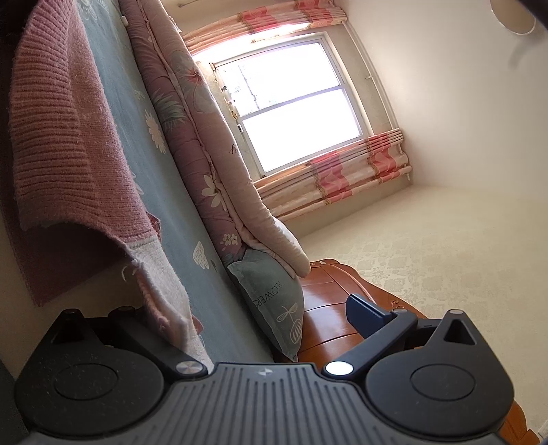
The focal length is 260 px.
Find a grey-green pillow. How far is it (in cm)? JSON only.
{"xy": [273, 295], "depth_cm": 83.6}
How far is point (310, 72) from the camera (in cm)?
239.7
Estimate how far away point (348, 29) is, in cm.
214.1
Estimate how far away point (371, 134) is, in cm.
257.4
